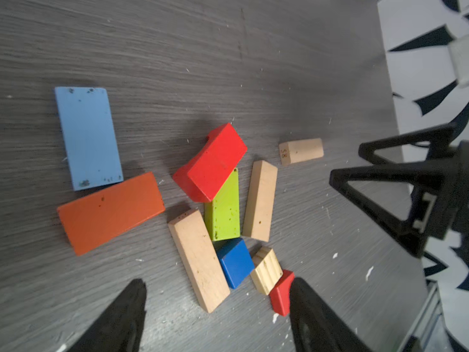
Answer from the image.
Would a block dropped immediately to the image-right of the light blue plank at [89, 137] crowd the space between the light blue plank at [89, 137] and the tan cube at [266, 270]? yes
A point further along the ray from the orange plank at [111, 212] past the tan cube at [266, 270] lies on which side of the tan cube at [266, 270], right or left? right
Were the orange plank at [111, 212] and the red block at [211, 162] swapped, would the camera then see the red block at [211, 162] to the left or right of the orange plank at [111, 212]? left
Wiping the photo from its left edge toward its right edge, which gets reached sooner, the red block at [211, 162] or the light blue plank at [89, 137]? the light blue plank
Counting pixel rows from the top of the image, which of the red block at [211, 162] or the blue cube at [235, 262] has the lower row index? the red block
